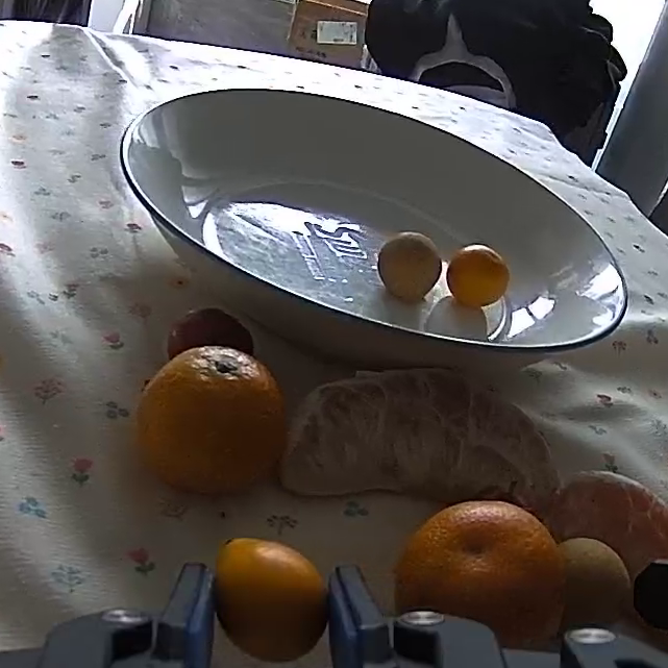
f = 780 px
Q1. At a constant speed, which of the peeled pale fruit seen at 407,266 or the larger orange seen at 211,416 would the camera reach sooner if heading straight for it?
A1. the larger orange

Q2. If depth keying removed only the more distant of the larger orange seen at 211,416 and the peeled pale fruit seen at 407,266, would the peeled pale fruit seen at 407,266 disappear from the picture?
A2. yes

Q3. If the larger orange seen at 211,416 tows the peeled pale fruit seen at 407,266 behind it, which way is the pair heading in the image, right or left?
A3. left

Q4. If the larger orange seen at 211,416 is to end up where the peeled pale fruit seen at 407,266 is now, must it go right or left in the camera view?
A4. right

